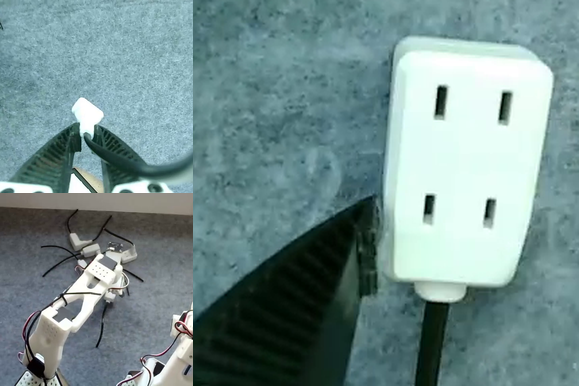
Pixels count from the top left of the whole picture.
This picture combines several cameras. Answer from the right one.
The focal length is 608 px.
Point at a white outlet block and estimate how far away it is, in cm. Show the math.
Pixel: (467, 178)
Edges: (449, 303), (476, 43)
Size in the image = √((476 − 449)² + (303 − 43)²) = 261 px
Physical size ≈ 5.2 cm
Depth = focal length × physical size ÷ size in the image = 608 × 5.2 ÷ 261 = 12.1 cm
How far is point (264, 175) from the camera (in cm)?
13.7
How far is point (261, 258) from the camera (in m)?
0.145
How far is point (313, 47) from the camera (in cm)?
12.7
